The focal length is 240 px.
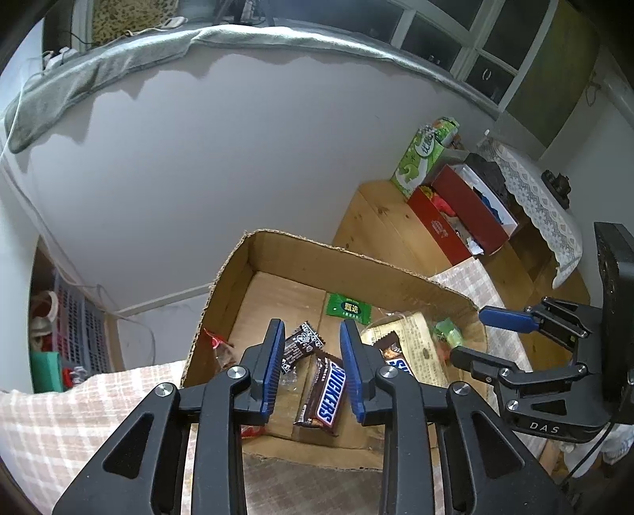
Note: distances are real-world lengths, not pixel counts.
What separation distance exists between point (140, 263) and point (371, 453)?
73.3 cm

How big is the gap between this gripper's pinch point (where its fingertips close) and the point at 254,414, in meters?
0.069

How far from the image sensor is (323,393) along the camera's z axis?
7.14 inches

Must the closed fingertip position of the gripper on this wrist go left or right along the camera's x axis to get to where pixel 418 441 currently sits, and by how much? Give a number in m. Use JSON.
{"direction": "right", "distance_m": 0.028}

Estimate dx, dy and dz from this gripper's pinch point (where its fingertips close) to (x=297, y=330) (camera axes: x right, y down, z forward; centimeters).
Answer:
(-1.3, 2.7, 8.7)

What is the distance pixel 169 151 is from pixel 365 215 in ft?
2.053

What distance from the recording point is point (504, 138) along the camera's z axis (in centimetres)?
76.6

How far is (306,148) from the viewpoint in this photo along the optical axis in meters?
0.557

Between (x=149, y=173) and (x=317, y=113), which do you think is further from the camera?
(x=317, y=113)

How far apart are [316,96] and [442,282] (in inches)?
17.28

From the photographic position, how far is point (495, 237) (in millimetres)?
584

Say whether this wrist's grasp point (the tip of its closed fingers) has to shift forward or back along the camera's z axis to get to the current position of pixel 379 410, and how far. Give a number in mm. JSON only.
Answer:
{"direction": "back", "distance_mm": 65}

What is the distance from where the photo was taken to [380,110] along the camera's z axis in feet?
1.731

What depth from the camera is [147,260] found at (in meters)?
0.605

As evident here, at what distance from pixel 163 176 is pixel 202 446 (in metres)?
0.535

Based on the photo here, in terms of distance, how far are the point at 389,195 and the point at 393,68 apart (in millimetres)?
440

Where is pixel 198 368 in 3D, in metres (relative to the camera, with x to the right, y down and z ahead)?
(-0.079, 0.073, 0.145)

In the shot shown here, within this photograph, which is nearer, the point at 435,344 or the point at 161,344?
the point at 435,344

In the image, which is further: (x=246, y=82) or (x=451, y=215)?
(x=451, y=215)

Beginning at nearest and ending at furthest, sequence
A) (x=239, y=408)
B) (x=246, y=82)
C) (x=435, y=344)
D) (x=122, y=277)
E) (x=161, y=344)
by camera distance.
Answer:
(x=239, y=408), (x=435, y=344), (x=246, y=82), (x=122, y=277), (x=161, y=344)

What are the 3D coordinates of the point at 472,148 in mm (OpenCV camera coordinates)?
(740, -532, 854)

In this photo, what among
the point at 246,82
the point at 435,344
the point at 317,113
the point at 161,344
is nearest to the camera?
the point at 435,344

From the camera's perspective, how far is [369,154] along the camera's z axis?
66.7cm

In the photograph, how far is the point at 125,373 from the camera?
0.542 feet

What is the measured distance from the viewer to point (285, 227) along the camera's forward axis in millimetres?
804

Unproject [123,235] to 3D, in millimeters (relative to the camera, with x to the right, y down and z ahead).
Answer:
(-484, -73, 483)

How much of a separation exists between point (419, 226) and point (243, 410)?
0.786 m
